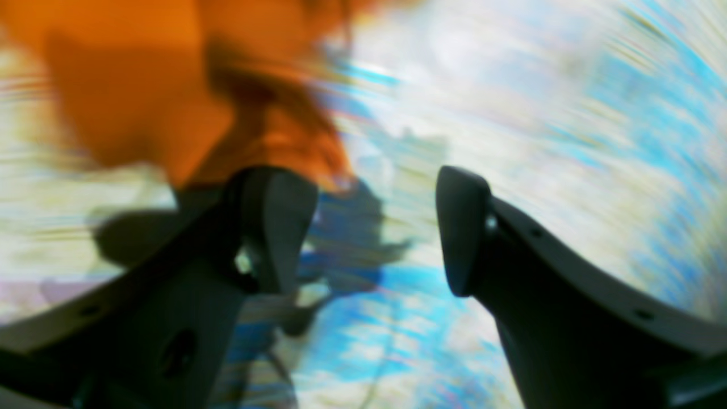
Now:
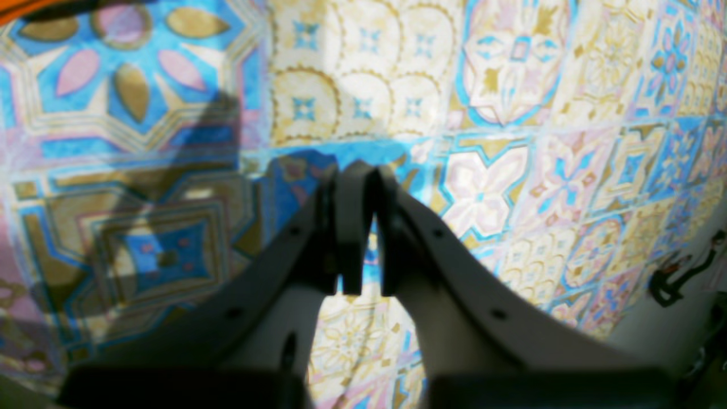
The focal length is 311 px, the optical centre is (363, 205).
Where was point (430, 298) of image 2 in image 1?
on the gripper
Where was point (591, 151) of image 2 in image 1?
hidden
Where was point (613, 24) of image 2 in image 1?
[620, 193]
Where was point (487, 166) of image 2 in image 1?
hidden
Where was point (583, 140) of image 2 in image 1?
hidden
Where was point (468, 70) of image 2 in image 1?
hidden
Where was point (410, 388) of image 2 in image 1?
out of view
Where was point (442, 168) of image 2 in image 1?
hidden
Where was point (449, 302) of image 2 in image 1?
on the gripper
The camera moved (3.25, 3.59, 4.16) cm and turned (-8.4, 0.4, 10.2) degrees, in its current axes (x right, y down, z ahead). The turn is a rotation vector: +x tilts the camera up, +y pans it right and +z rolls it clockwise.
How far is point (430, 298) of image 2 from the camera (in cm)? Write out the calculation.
In image 1: it moves with the camera, so can't triangulate
Estimated depth ≈ 7.6 cm
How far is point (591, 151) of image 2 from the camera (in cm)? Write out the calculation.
In image 1: hidden, so can't triangulate
Estimated depth ≈ 24.3 cm
